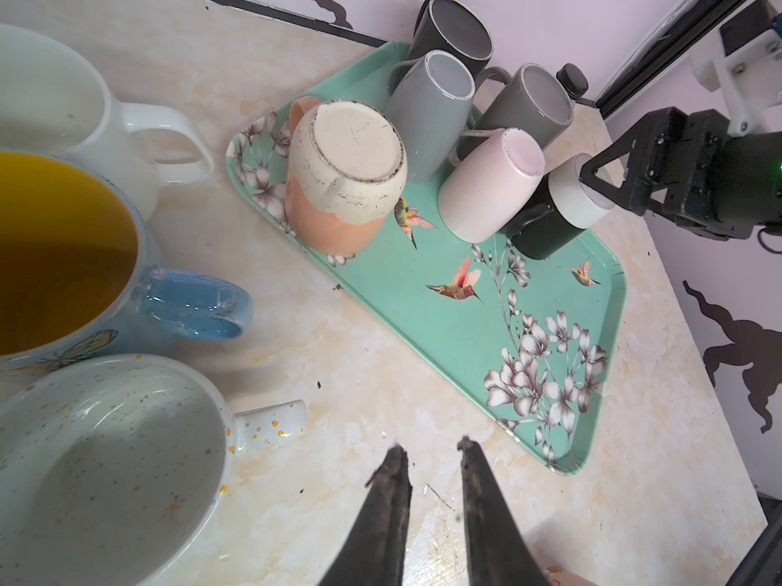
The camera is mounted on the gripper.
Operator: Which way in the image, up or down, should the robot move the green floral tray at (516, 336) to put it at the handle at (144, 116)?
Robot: Up.
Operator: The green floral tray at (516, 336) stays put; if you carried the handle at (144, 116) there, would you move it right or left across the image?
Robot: Right.
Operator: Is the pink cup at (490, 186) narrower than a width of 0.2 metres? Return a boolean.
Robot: True
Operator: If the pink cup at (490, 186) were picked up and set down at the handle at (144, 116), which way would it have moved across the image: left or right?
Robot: Left.
